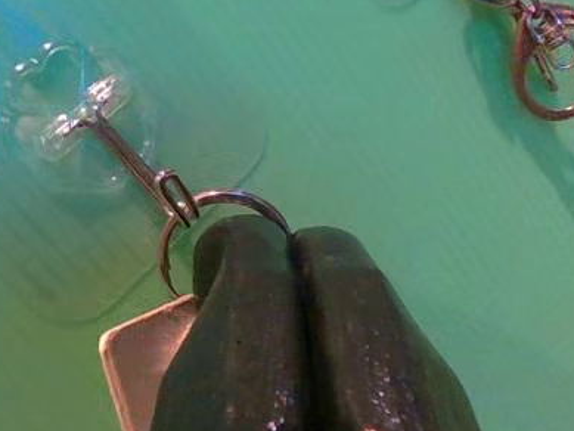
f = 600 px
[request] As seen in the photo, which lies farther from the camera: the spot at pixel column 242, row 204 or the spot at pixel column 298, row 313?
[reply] Looks like the spot at pixel column 242, row 204.
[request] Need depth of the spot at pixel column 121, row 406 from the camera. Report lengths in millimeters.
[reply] It's 108 millimeters away.
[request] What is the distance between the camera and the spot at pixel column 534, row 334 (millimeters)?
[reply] The depth is 168 millimeters.
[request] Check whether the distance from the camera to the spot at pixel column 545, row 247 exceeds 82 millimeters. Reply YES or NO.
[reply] YES
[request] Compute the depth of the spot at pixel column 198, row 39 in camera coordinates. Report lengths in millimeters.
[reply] That's 116 millimeters.
